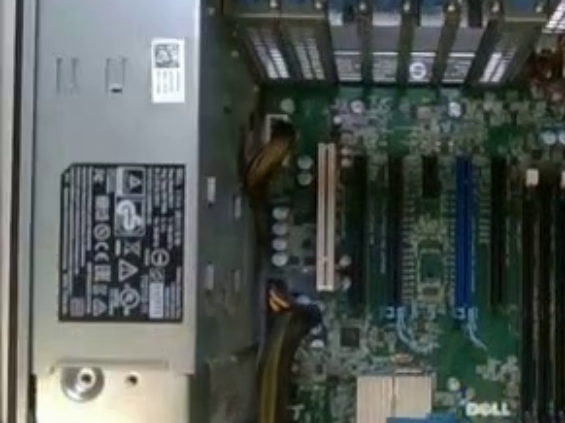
- So which is further, pixel [268, 373] or pixel [517, 243]?
- Pixel [517, 243]
- So which is further, pixel [49, 270] or pixel [387, 402]?
- Pixel [387, 402]
- What depth would a depth sensor at the camera report for pixel [362, 76]?
- 45.7 centimetres
- depth of pixel [387, 317]
- 44.8 centimetres
